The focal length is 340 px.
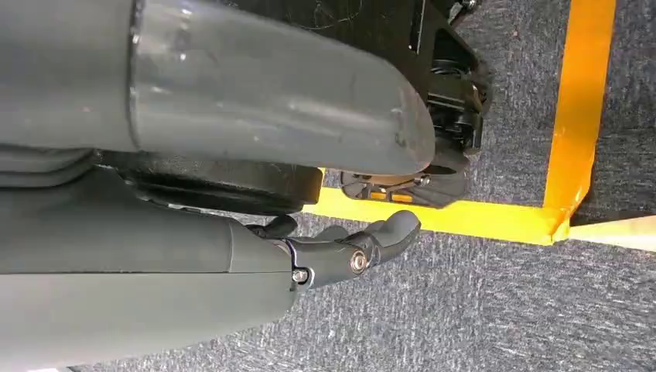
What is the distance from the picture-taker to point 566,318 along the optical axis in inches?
21.94

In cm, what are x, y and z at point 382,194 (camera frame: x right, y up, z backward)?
(11.5, -1.2, -71.6)

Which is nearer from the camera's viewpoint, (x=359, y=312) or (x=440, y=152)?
(x=440, y=152)

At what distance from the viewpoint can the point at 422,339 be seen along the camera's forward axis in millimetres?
650

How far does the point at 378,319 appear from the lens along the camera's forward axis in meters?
0.692

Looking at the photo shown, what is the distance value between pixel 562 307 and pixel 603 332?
6.2 centimetres

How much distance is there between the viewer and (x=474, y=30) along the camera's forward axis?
26.97 inches

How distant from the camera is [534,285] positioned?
1.910 ft

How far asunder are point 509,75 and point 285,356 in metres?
0.769

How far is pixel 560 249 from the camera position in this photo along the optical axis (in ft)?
1.882

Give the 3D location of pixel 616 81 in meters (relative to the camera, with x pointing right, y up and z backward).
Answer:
(0.498, 0.184, -0.573)

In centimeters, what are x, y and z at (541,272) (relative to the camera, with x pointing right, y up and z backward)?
(37.2, -14.7, -58.1)

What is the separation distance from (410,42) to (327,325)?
2.181 ft

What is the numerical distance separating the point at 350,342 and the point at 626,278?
0.502 meters

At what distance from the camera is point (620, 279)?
0.534 meters

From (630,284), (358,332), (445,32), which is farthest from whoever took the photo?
(358,332)

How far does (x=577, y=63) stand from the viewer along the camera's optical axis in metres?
0.602

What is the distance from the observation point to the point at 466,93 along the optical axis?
22.9 centimetres

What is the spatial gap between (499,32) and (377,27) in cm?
61.8

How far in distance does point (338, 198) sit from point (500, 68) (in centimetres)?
42.3

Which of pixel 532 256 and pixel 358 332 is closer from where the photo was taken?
pixel 532 256

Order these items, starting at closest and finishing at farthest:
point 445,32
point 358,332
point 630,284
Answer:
1. point 445,32
2. point 630,284
3. point 358,332

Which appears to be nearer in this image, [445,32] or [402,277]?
[445,32]
